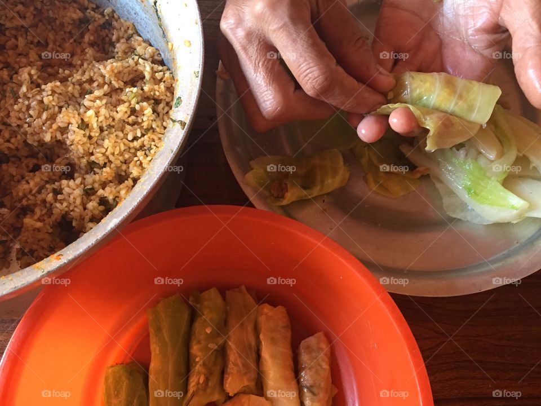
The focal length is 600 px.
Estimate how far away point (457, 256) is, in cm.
37.8
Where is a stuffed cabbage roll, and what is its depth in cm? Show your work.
Position in the image: (447, 95)
Edge pixels: (395, 86), (495, 103)
Span in the image = √((495 - 395)² + (103 - 86)²) = 101 px
True span ≈ 6.0 cm
Distance from the camera = focal length · true span / span in the image = 600 · 6.0 / 101 = 35.6 cm
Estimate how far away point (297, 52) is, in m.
0.313
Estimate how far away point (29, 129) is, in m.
0.328
